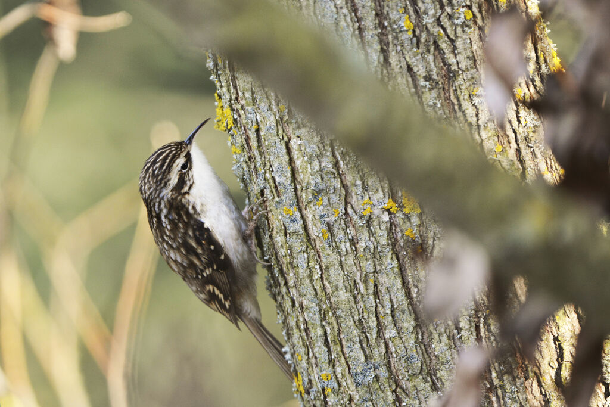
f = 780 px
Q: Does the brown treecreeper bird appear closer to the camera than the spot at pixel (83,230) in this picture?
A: yes
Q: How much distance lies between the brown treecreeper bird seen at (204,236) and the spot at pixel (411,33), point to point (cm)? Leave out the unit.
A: 14.2
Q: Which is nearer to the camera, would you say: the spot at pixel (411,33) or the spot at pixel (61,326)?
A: spot at pixel (411,33)
